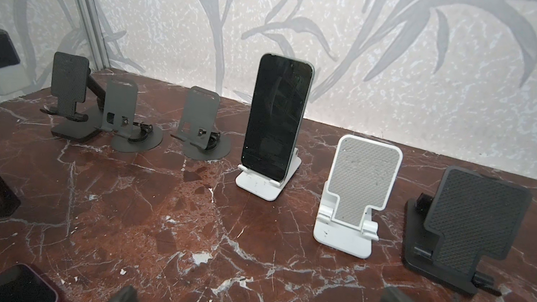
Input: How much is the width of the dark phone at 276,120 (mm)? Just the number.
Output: 68
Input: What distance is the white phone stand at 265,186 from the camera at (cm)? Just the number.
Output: 34.8
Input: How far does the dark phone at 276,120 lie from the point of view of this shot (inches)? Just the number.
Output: 12.3
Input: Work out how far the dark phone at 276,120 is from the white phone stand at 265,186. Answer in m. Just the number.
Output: 0.091
